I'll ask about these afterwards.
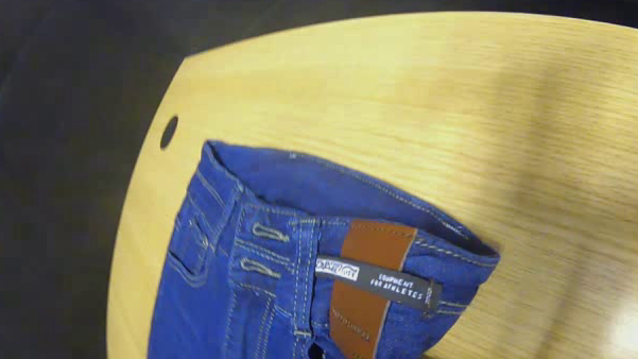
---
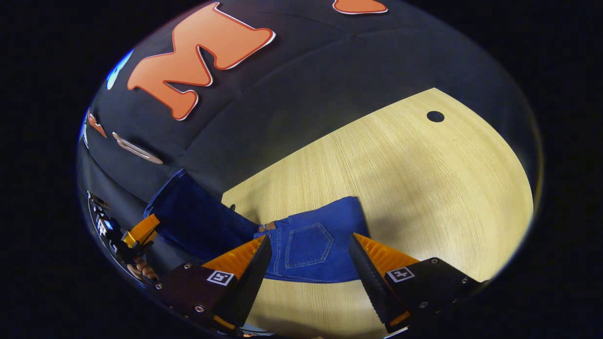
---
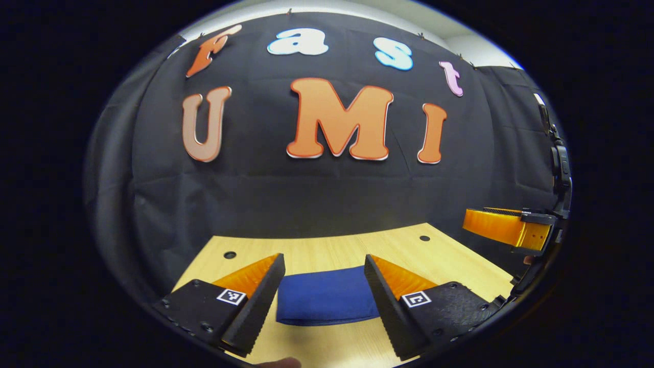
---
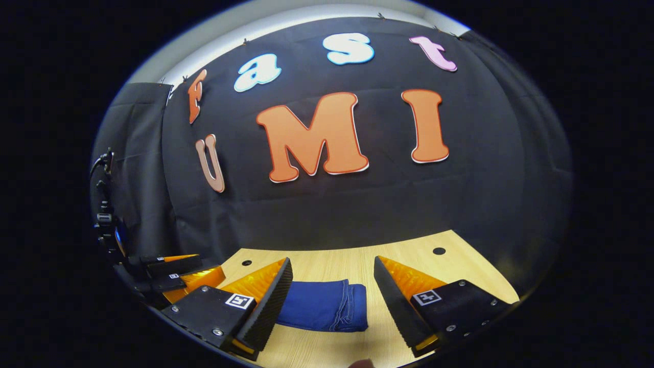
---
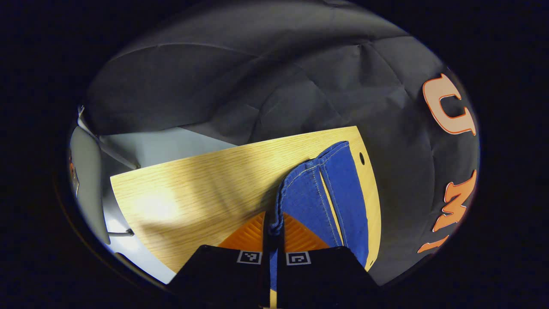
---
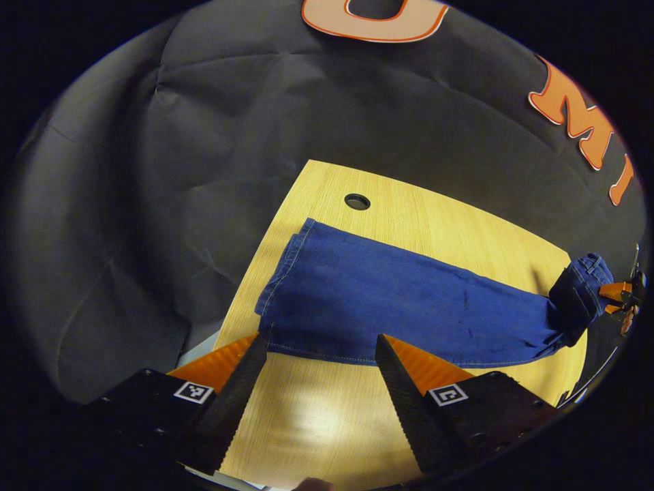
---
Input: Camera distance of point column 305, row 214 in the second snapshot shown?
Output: 36.8 centimetres
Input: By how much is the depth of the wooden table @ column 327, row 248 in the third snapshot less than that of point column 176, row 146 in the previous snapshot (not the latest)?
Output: 13.6 centimetres
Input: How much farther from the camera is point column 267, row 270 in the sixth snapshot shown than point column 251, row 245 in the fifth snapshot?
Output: 20.9 centimetres
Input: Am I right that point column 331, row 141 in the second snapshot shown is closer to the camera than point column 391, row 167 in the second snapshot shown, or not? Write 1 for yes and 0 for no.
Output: 0
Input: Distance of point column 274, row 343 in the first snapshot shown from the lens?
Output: 17.6 centimetres
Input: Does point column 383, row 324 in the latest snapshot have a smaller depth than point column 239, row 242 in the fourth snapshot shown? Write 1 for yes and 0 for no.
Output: 1
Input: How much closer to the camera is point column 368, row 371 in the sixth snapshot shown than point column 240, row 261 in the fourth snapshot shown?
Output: 45.4 centimetres
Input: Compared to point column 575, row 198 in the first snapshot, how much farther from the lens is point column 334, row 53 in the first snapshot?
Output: 14.6 centimetres
